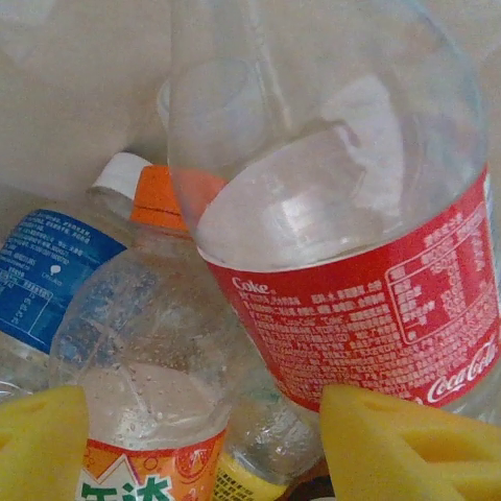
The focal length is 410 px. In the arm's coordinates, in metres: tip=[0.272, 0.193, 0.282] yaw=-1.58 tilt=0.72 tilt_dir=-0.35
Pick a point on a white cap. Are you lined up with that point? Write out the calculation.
White cap: pixel (119, 176)
Spot straight below the gripper: (188, 399)
Offset right in the picture ~ -0.016 m
Offset up in the picture ~ 0.082 m
Picture right, in the arm's axes = (cos(yaw), sin(yaw)) = (cos(-1.58), sin(-1.58)) = (-0.009, -1.000)
Picture up, in the arm's axes = (-sin(yaw), cos(yaw)) = (1.000, -0.009)
Move = offset right * picture right + offset up * picture up = -0.016 * (-0.009, -1.000) + 0.082 * (1.000, -0.009) = (0.082, 0.015) m
Goal = tip + move = (0.272, 0.193) + (0.082, 0.015) = (0.354, 0.208) m
Length of the move = sqrt(0.082**2 + 0.015**2) = 0.083 m
Lined up (within 0.02 m)? 0.083 >= 0.02, so no
